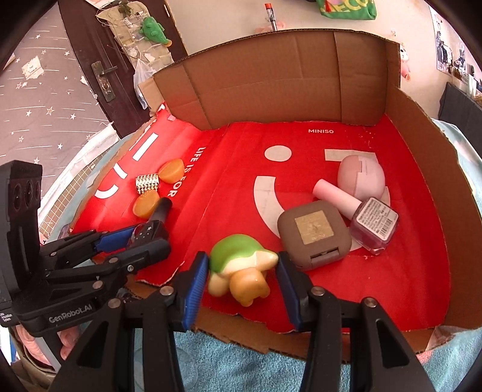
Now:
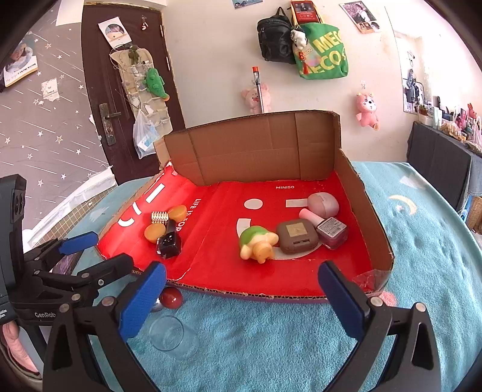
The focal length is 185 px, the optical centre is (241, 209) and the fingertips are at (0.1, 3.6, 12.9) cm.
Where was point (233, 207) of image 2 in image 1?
[249, 158]
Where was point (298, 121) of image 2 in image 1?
[339, 43]
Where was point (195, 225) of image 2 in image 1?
[195, 187]
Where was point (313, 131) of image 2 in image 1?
[359, 59]
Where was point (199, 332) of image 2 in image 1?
[197, 361]
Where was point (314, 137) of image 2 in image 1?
[360, 68]
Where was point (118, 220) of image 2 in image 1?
[95, 193]
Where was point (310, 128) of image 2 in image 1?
[355, 54]
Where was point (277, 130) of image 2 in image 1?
[309, 52]
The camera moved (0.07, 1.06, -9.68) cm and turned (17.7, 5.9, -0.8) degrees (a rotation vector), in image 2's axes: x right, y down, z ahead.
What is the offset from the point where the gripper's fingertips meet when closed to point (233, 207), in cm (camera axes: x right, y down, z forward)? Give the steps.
Match in image 1: (249, 158)
Lens distortion: small
With the camera's turn undone = (249, 158) rotated by (-17.7, -5.9, 0.8) degrees = (230, 216)
Parallax in y = 216 - 207 = 9 px, too small to triangulate
Depth ≈ 31.8 cm
Right of the camera = (x - centre x) * depth / focal length = (233 - 241) * 31.8 / 185 = -1.4 cm
Down from the camera = (y - centre y) * depth / focal length = (207 - 209) * 31.8 / 185 = -0.3 cm
Offset = (right, down, depth) - fingertips = (-1.4, -0.3, 31.8) - (0.1, 3.6, 12.9) = (-1.5, -3.9, 18.9) cm
Is that point where the fingertips would close? no
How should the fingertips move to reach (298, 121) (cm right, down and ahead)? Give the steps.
Match in image 1: (339, 43)
Lens distortion: too large to triangulate
Depth ≈ 28.4 cm
Right of the camera ≈ 10.0 cm
Down from the camera ≈ -15.2 cm
Offset = (right, down, depth) - fingertips = (10.0, -15.2, 28.4) - (0.1, 3.6, 12.9) = (9.9, -18.8, 15.5) cm
Is that point where the fingertips would close? no
